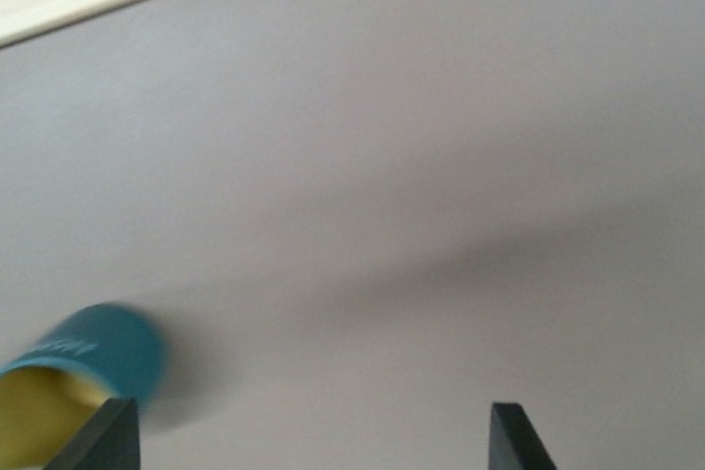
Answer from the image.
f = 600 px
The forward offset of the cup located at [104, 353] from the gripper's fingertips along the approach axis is 18 centimetres.
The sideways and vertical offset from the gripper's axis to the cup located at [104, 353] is 14 centimetres to the left and 5 centimetres down.
